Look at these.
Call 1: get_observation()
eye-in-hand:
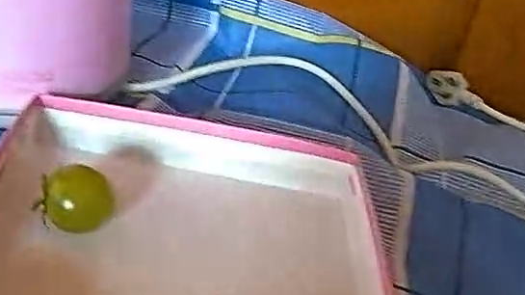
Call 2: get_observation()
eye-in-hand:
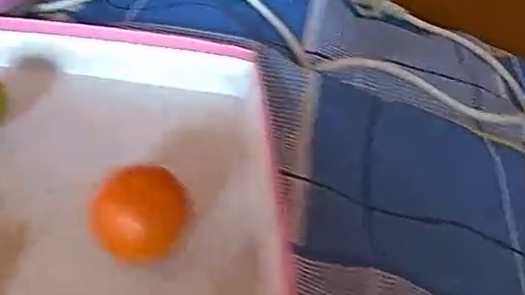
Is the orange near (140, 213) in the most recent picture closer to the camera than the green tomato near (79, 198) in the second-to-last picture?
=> yep
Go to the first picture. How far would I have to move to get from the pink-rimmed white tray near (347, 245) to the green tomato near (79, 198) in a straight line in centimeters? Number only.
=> 13.5
